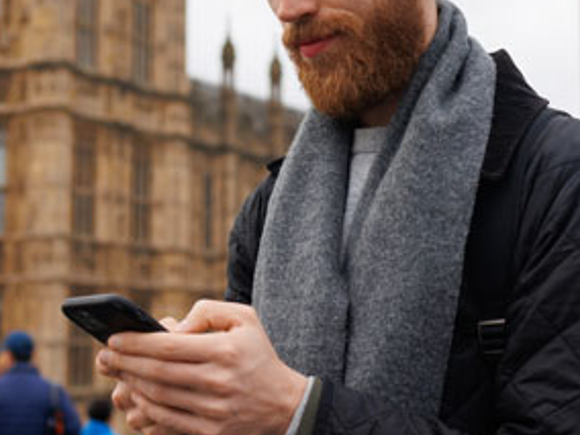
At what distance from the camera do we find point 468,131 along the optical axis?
1471 millimetres

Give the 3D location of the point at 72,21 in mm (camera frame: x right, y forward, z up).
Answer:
(-4402, 26877, 3967)

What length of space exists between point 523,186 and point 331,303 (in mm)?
242

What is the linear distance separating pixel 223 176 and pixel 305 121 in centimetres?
3054

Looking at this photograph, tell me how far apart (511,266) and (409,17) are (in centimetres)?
32

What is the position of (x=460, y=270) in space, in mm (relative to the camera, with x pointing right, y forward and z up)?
(178, 1406, -55)

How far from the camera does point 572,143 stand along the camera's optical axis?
143cm

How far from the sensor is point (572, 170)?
140 centimetres

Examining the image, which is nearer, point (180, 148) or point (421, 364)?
point (421, 364)

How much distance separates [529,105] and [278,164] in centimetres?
39

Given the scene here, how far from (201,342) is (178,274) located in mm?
27944

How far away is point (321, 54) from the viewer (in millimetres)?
1534

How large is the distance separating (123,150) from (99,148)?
67cm

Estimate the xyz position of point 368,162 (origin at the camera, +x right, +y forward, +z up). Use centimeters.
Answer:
(9, 158, 7)

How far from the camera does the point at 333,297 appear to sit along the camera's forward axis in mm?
1442

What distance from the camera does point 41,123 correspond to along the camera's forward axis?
2660 cm

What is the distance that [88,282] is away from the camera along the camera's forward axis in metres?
26.9

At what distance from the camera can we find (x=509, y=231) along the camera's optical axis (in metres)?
1.43

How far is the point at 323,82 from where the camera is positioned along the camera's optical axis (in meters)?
1.54

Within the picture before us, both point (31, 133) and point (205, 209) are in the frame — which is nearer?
point (31, 133)

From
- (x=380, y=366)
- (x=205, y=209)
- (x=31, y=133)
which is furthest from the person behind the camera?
(x=205, y=209)

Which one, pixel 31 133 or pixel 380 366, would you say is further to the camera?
pixel 31 133

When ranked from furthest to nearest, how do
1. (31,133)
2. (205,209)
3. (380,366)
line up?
1. (205,209)
2. (31,133)
3. (380,366)
